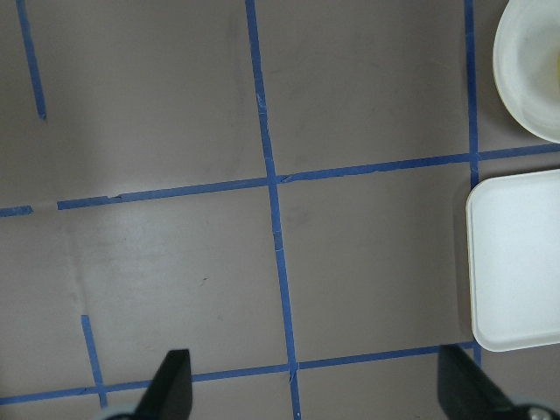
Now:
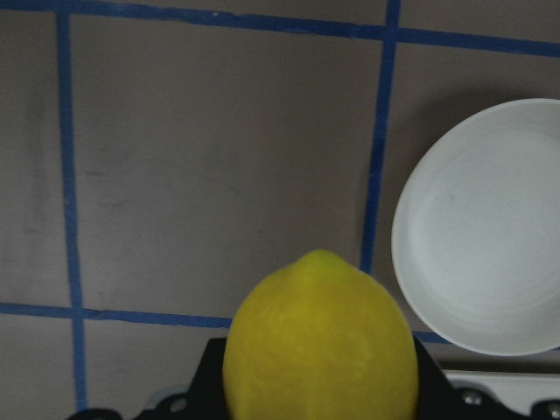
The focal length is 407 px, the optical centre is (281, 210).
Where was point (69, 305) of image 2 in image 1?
[266, 175]
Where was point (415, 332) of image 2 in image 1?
[514, 149]
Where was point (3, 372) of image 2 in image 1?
[222, 238]
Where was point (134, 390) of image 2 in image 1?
[318, 234]
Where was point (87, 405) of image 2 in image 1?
[284, 254]
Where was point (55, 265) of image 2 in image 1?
[253, 146]
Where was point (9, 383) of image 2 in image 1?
[226, 246]
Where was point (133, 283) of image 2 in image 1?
[310, 149]
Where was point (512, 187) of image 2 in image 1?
out of view
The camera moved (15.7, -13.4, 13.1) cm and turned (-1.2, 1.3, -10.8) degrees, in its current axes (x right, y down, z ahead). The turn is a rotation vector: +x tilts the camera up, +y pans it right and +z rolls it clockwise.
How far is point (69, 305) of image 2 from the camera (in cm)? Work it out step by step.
Same point in image 1: (266, 175)
Lens distortion: small
Without the rotation = (266, 175) rotated by (1.2, -1.3, 10.8) degrees = (264, 163)
Disparity in x = 264 - 69 = 195 px
Pixels from centre = 264 - 281 = -17 px
Depth = (focal length * move right - pixels from centre * move ahead) / disparity = (407 * 15.7 - (-17) * 13.1) / 195 = (6389.9 - (-222.7)) / 195 = 6612.6 / 195 = 33.9 cm
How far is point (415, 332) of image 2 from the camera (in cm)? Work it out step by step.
Same point in image 1: (514, 149)
Lens distortion: small
Without the rotation = (514, 149) rotated by (1.2, -1.3, 10.8) degrees = (510, 185)
Disparity in y = 185 - 332 = -147 px
Pixels from centre = 185 - 210 = -25 px
Depth = (focal length * move down - pixels from centre * move ahead) / disparity = (407 * (-13.4) - (-25) * 13.1) / (-147) = (-5453.8 - (-327.5)) / (-147) = -5126.3 / (-147) = 34.9 cm
